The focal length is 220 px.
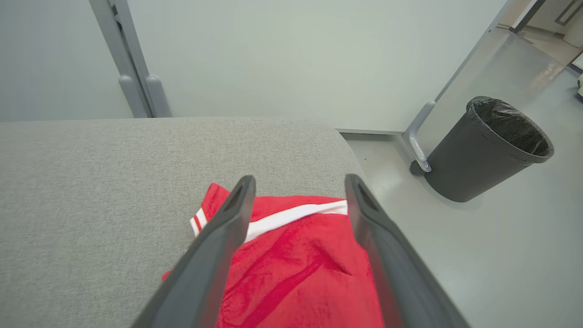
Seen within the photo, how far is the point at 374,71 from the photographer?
2.489 feet

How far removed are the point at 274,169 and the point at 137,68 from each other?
0.56 meters

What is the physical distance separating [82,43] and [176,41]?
226 millimetres

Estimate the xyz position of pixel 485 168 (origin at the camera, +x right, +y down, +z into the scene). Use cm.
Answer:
(59.6, 1.8, 66.7)

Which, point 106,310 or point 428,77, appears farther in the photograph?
point 428,77

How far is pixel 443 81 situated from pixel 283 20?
2.138 ft

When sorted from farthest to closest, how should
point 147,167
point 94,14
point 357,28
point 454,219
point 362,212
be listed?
1. point 454,219
2. point 357,28
3. point 94,14
4. point 147,167
5. point 362,212

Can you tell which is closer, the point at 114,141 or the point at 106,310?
the point at 106,310

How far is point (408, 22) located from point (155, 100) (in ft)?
2.64

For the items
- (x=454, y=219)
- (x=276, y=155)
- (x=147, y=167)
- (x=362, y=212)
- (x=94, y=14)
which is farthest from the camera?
(x=454, y=219)

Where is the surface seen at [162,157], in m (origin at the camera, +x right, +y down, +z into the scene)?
(-0.186, -0.007, 0.324)

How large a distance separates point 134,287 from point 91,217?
100 millimetres

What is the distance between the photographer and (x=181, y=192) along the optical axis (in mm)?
292

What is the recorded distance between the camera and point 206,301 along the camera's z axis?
0.06 m

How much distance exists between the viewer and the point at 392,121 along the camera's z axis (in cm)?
96.9

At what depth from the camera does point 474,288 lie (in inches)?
23.51

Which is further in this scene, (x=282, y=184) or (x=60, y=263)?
(x=282, y=184)

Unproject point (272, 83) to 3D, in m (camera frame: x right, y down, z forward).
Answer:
(-0.058, -0.260, 0.730)

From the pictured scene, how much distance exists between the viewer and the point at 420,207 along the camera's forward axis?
0.75 m

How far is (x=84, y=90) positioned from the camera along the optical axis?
623mm

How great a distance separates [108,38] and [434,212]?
3.543 ft

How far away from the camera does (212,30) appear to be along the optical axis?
0.58 metres

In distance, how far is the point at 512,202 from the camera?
0.81 m
